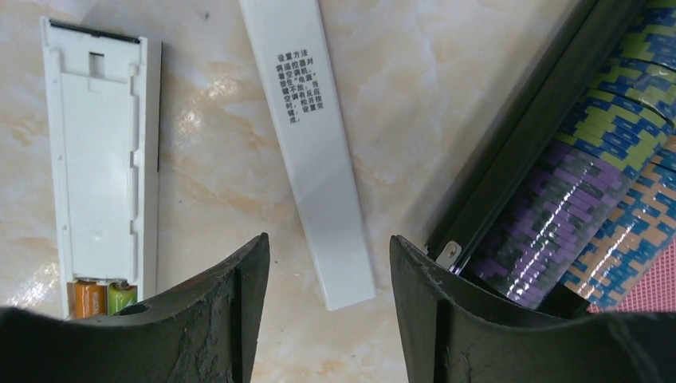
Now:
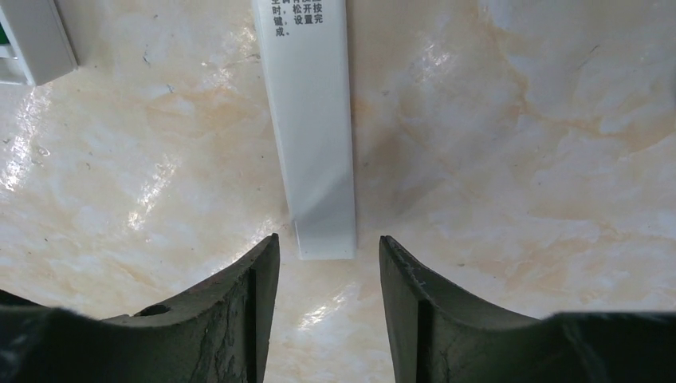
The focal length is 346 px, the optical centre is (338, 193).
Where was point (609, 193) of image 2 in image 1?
out of view
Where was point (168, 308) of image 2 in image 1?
on the gripper
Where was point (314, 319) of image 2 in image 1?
out of view
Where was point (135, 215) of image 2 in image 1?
out of view
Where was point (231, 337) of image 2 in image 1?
on the gripper
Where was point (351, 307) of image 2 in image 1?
out of view
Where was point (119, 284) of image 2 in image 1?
out of view
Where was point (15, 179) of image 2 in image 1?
out of view
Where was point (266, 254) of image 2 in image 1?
on the gripper
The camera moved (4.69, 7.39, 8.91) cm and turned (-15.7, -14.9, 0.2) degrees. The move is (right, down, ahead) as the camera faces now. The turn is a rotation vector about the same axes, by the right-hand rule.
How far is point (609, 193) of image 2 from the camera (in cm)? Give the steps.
Match in image 1: out of view, so can't triangulate
Estimated depth ≈ 14.5 cm
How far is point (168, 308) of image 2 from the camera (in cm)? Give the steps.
Match in image 1: it moves with the camera, so can't triangulate
Estimated depth ≈ 7.2 cm
